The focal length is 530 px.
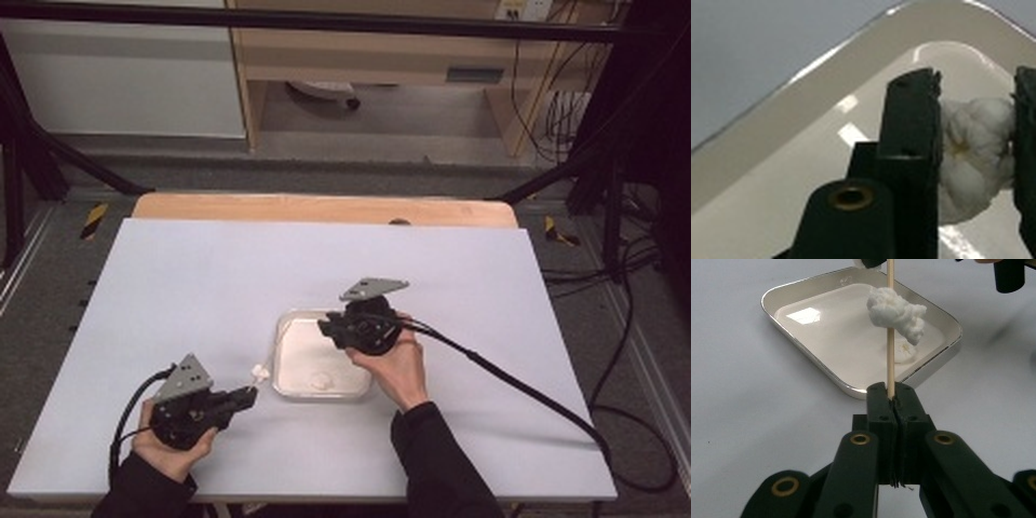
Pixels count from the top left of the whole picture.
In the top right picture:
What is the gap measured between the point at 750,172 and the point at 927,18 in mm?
82

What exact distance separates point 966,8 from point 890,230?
0.14m

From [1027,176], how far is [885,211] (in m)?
0.03

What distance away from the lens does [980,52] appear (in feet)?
0.62

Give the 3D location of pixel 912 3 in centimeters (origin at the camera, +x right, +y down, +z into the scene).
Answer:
(1.8, -4.6, 18.9)

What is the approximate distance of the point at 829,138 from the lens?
7.43 inches

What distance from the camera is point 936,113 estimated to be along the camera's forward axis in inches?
3.39

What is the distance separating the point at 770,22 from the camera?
22.6cm

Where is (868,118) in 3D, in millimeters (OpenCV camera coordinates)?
(2, -4, 189)

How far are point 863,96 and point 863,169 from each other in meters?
0.11

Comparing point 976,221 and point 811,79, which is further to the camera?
point 811,79

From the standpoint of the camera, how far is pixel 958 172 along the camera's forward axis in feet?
0.31

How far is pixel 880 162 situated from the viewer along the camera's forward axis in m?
0.07

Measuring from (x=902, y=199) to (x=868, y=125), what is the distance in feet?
0.37

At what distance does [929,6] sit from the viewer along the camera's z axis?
0.19 m

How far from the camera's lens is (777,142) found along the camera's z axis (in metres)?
0.19

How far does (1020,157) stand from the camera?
92mm

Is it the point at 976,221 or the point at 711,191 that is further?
the point at 711,191

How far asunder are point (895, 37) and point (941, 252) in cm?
7.9

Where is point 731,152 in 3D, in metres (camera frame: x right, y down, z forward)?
(-0.042, 0.007, 0.183)
